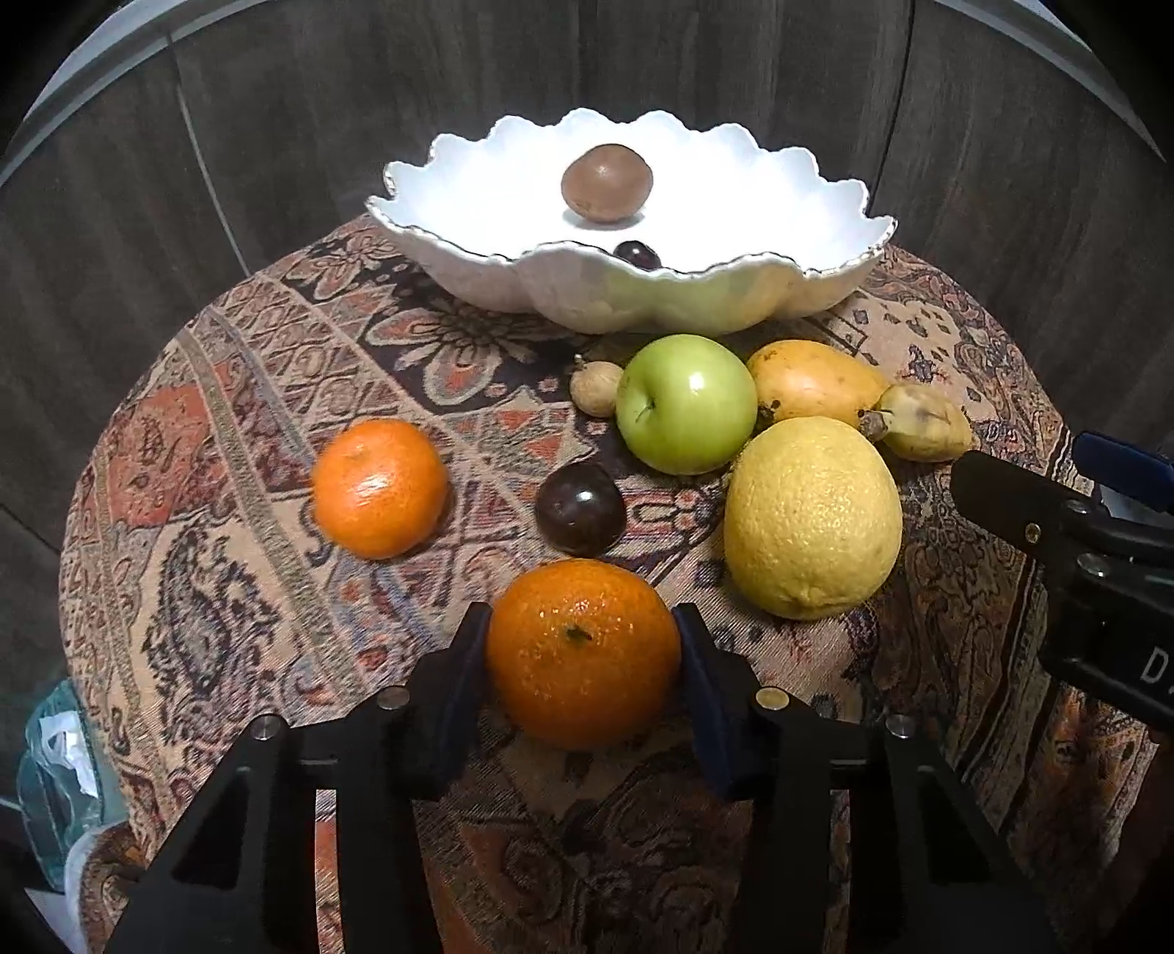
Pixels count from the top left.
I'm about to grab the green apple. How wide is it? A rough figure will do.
About 5 centimetres across.
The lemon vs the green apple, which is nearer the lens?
The lemon, it seems.
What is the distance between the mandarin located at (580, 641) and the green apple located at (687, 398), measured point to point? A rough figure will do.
About 8 centimetres.
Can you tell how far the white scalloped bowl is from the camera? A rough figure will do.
I'd estimate 24 centimetres.
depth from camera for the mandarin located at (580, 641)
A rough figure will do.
Somewhere near 9 centimetres.
